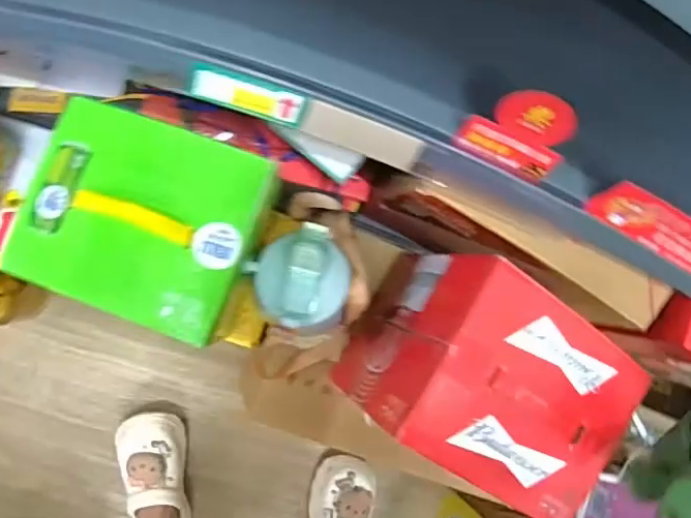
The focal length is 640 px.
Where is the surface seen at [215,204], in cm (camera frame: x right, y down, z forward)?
(-10.9, -4.8, 53.7)

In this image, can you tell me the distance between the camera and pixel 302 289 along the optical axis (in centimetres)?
59.0

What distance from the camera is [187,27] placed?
485 millimetres

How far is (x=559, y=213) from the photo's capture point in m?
0.590

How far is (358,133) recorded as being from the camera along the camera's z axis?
53.5 cm

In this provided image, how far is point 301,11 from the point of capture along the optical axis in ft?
1.593

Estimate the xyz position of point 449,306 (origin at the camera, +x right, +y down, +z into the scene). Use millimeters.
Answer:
(93, 41, 566)

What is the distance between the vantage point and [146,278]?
52.7cm

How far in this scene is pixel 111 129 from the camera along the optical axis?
0.533 m

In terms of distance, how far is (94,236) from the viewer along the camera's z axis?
0.525m

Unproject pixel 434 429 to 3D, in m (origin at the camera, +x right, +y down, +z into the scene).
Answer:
(0.075, 0.139, 0.514)

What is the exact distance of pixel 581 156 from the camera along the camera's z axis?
55.1cm
